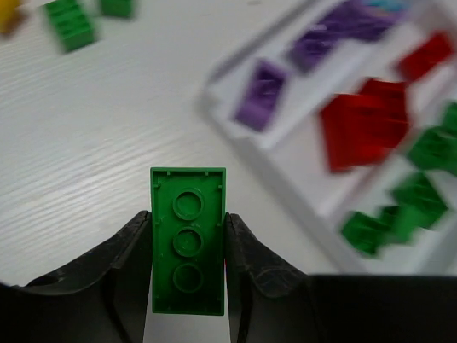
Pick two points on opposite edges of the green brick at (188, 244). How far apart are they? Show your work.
Actual size ≈ 6.2 cm
Endpoints: (188, 168), (188, 313)
Apparent size = 313 − 168 = 145 px
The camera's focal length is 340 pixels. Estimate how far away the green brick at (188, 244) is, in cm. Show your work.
Depth = focal length × actual size / apparent size = 340 × 6.2 / 145 = 14.5 cm
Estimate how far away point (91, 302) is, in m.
0.066
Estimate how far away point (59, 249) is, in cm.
24.1
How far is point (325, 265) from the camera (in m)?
0.290
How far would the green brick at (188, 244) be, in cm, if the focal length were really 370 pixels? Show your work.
Depth = focal length × actual size / apparent size = 370 × 6.2 / 145 = 15.8 cm
